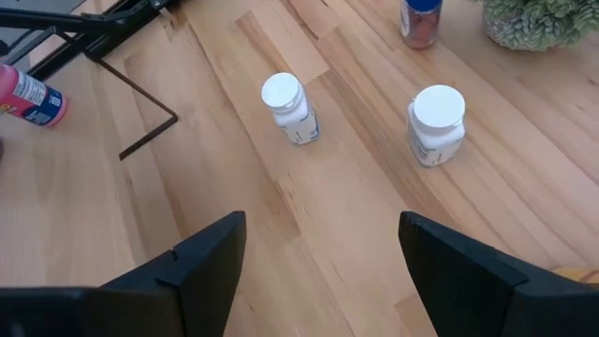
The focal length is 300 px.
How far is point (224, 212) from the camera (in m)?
0.371
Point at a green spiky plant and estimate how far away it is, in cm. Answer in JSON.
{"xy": [531, 24], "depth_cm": 25.1}
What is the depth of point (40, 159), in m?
0.281
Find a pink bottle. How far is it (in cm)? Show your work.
Location: (32, 101)
Edges: (22, 118), (35, 80)
Size in pixels = sqrt((35 - 22)^2 + (118 - 80)^2) = 40 px
True size ≈ 3.7 cm
Distance from the camera = focal length * true size / size in pixels = 300 * 3.7 / 40 = 27.8 cm
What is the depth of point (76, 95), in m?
0.293
